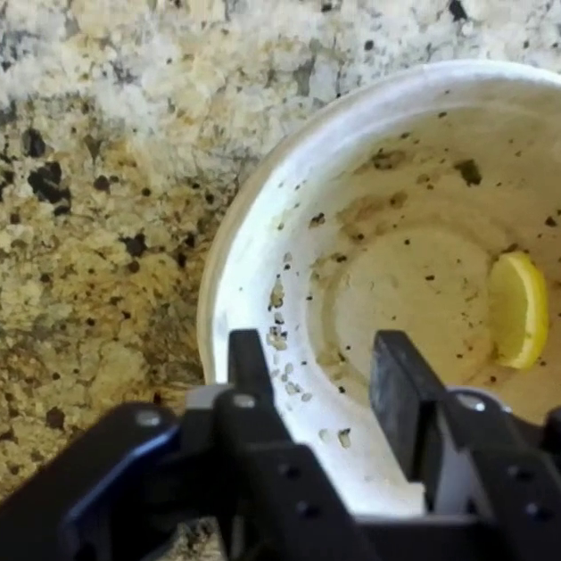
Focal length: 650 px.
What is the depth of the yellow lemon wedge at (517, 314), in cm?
30.0
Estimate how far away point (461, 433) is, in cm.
12.2
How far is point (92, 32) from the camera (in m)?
0.298
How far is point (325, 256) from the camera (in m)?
0.312
